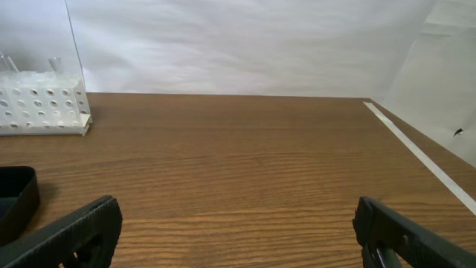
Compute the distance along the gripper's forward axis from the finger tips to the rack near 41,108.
Around 285 millimetres
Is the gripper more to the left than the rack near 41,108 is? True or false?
False
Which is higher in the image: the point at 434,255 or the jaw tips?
The jaw tips
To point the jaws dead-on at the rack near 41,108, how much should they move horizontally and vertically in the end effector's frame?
321 millimetres to the left; 71 millimetres down
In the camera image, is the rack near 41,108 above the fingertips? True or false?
True
